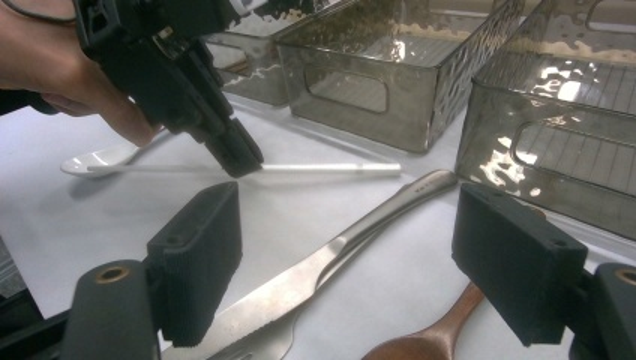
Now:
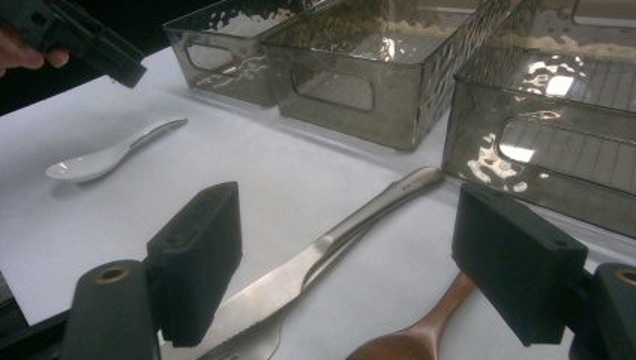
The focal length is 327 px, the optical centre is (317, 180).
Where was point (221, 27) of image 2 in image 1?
[233, 26]
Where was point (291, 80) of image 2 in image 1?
[304, 80]
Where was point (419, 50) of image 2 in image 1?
[430, 53]
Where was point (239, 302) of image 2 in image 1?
[253, 301]
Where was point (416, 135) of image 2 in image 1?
[429, 138]
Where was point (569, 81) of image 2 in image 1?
[582, 87]
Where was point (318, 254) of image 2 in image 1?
[332, 254]
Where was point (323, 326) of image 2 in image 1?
[336, 326]
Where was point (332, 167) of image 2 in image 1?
[344, 168]
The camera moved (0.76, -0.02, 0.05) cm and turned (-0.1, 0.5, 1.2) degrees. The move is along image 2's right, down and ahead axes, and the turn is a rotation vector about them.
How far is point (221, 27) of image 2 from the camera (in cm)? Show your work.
Same point in image 1: (233, 26)
Lens distortion: small
Corrected for the turn = (233, 26) rotated by (0.1, -0.5, -1.2) degrees = (227, 27)
Parallax in x = 227 - 221 = 6 px, too small to triangulate
Estimated depth ≈ 44.2 cm
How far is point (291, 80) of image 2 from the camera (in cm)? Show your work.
Same point in image 1: (304, 80)
Lens distortion: small
Corrected for the turn = (304, 80) rotated by (0.1, -0.5, -1.2) degrees = (299, 80)
Parallax in x = 299 - 291 = 8 px, too small to triangulate
Estimated depth ≈ 30.0 cm
